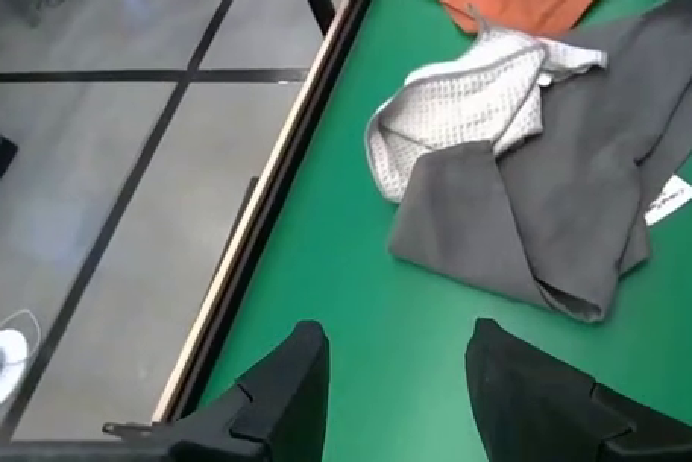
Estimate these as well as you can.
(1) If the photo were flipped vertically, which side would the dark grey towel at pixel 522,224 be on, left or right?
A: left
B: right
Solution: B: right
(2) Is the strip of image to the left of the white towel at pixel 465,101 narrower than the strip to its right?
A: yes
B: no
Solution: B: no
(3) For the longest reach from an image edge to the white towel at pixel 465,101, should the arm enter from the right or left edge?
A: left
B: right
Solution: A: left
